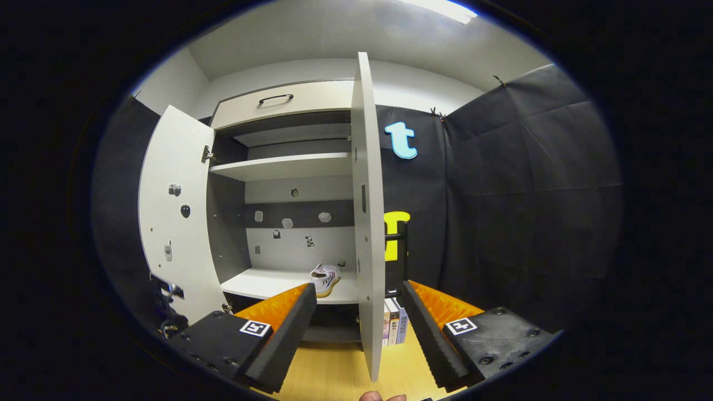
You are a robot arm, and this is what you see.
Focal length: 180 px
Question: how far is the spot at (283, 185) from the spot at (375, 123) in real life
Give it in m.
Answer: Roughly 0.632 metres

Question: How far away from the viewer does the spot at (429, 83) sit? Give it in m.
Answer: Roughly 1.171 metres

Question: What's the distance from my viewpoint to the spot at (283, 185)? Give it in m.
Answer: Roughly 0.727 metres

Question: What's the camera's distance to the spot at (435, 138)? Give it in m.
Answer: Roughly 1.115 metres

Question: Pick the farther one: the spot at (267, 120) or the spot at (242, 182).
Answer: The spot at (242, 182)

